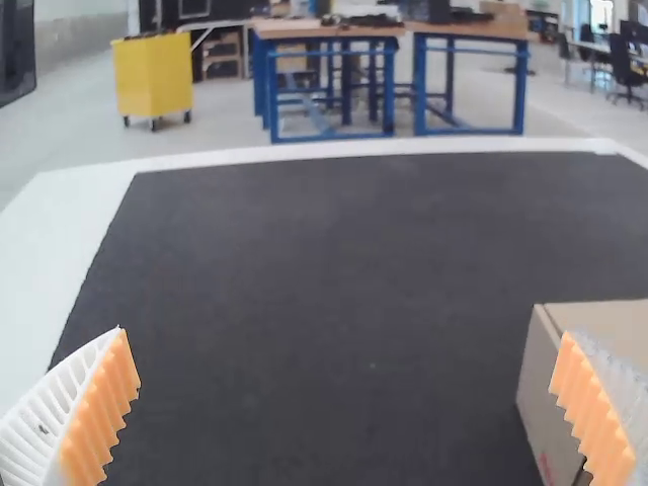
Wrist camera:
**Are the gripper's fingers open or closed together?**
Open, spread wide apart

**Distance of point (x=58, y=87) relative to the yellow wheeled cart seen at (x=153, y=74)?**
approximately 311 cm

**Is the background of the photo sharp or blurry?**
The background looks somewhat blurry.

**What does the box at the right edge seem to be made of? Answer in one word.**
Cardboard

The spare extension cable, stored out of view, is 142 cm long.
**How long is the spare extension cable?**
The spare extension cable is 142 cm long.

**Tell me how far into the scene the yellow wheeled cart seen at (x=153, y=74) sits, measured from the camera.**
approximately 409 cm

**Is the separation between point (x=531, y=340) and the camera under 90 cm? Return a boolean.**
true

